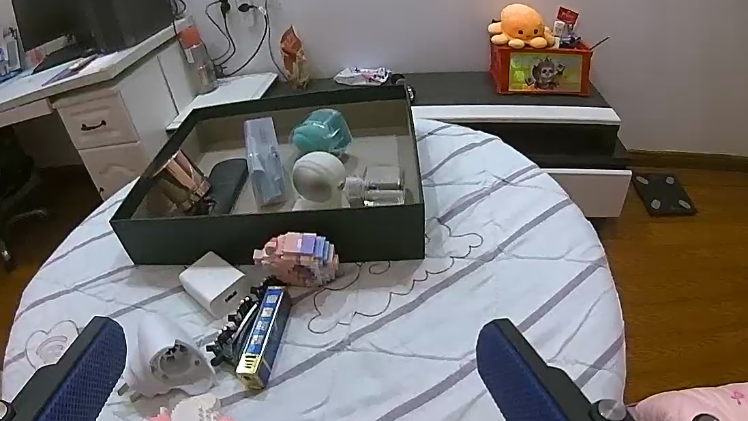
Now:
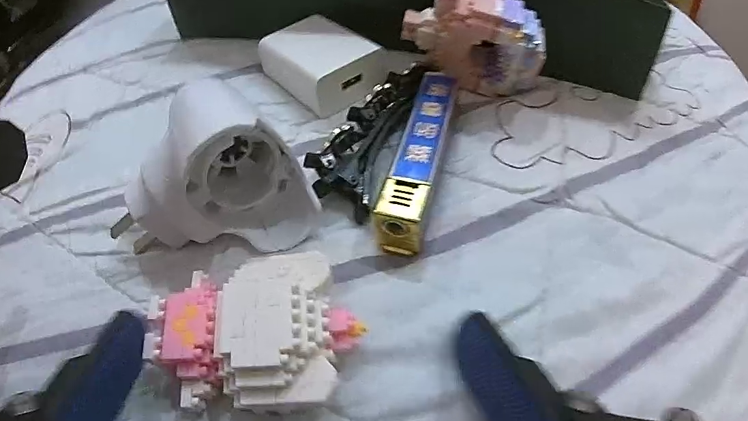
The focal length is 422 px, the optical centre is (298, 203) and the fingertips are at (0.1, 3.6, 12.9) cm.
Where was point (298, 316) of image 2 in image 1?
[202, 419]
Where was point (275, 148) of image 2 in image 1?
[189, 348]
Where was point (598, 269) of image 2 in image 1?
[362, 381]
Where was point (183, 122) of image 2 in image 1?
[144, 341]
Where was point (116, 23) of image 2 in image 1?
[90, 248]
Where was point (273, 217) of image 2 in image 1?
[195, 378]
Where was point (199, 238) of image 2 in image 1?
[161, 392]
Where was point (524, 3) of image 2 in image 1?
[317, 234]
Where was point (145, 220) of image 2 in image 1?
[134, 386]
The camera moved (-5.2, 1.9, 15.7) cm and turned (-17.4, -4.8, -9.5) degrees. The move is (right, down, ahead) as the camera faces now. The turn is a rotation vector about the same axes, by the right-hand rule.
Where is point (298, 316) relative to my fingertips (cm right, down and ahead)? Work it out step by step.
Match in image 1: (202, 419)
Lens distortion: too large to triangulate
Depth ≈ 10.2 cm
Right of the camera = (x - centre x) × depth / focal length = (298 - 298) × 10.2 / 422 = 0.0 cm
Down from the camera = (y - centre y) × depth / focal length = (316 - 203) × 10.2 / 422 = 2.7 cm
From the fingertips = (right, down, depth) - fingertips = (0.0, 2.7, 10.2) - (0.1, 3.6, 12.9) = (-0.1, -0.9, -2.7) cm
Would the fingertips close on that exact spot? maybe
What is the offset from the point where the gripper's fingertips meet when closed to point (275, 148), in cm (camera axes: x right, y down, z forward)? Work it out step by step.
Match in image 1: (189, 348)
Lens distortion: too large to triangulate
Depth ≈ 13.2 cm
Right of the camera = (x - centre x) × depth / focal length = (275 - 298) × 13.2 / 422 = -0.7 cm
Down from the camera = (y - centre y) × depth / focal length = (148 - 203) × 13.2 / 422 = -1.7 cm
From the fingertips = (right, down, depth) - fingertips = (-0.7, -1.7, 13.2) - (0.1, 3.6, 12.9) = (-0.8, -5.3, 0.3) cm
Would the fingertips close on that exact spot? no
